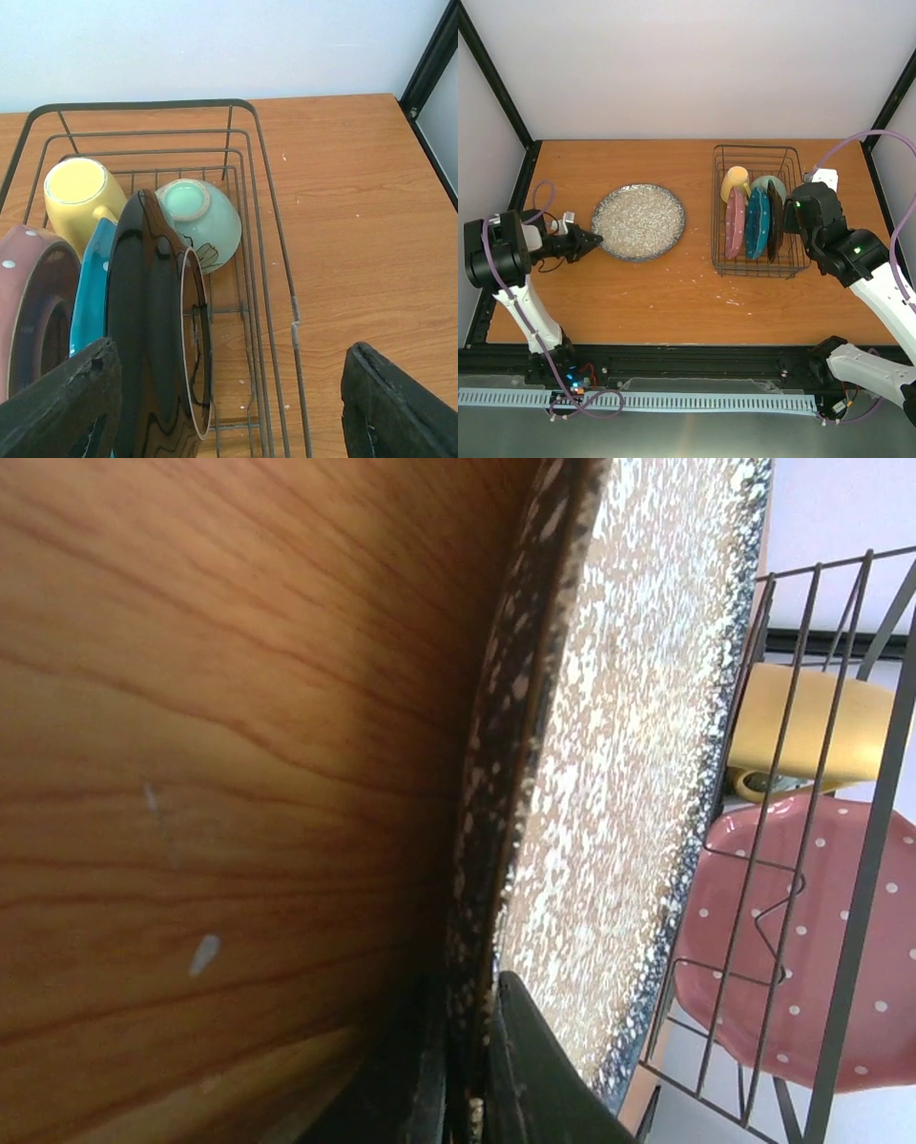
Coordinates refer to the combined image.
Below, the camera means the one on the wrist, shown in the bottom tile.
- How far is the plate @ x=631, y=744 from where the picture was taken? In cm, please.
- Close to 16.9cm.
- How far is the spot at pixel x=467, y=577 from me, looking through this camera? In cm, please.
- 8.3cm from the camera.
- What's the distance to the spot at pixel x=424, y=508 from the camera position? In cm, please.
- It's about 7.0cm away.
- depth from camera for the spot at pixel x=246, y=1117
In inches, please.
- I'd say 2.5in.
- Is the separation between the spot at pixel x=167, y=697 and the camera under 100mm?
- Yes.
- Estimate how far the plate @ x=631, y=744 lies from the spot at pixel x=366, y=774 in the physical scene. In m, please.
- About 0.118m, straight-line.
